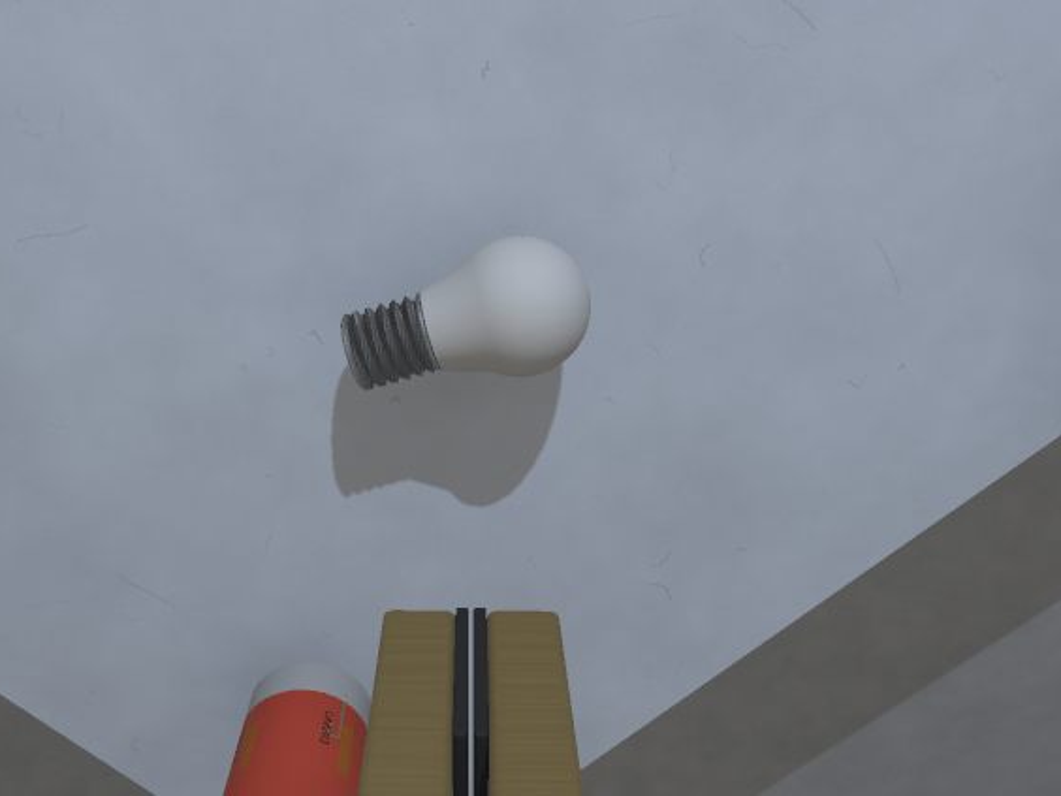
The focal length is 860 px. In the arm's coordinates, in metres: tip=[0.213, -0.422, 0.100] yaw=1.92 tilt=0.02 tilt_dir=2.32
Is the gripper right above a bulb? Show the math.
Bulb: at (476, 318)
Going straight down, the gripper lands at: (461, 316)
Error right in the image ≈ 0.004 m
Error up in the image ≈ 0.000 m
Image right, in the arm's axes = (cos(yaw), sin(yaw)) = (cos(1.92), sin(1.92)) = (-0.342, 0.940)
Image up, in the arm's axes = (-sin(yaw), cos(yaw)) = (-0.940, -0.342)
Move = error right × image right + error up × image up = 0.004 × (-0.342, 0.940) + 0.000 × (-0.940, -0.342) = (-0.001, 0.004) m
New position = tip + move = (0.213, -0.422) + (-0.001, 0.004) = (0.212, -0.418) m
Length of the move = √((-0.001)² + 0.004²) = 0.004 m
Lined up (within 0.02 m)? 0.004 < 0.02, so yes
